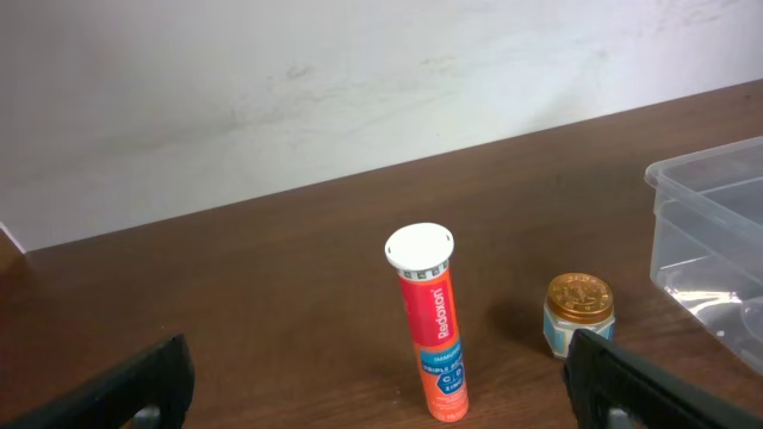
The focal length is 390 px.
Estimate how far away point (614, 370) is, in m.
0.076
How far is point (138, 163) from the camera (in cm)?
57.9
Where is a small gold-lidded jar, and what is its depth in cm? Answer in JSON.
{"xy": [578, 308], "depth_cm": 24.0}
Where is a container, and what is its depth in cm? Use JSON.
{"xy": [706, 182], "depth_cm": 28.2}
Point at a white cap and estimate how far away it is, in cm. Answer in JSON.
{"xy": [420, 244], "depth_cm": 18.2}
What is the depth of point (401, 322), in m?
0.332
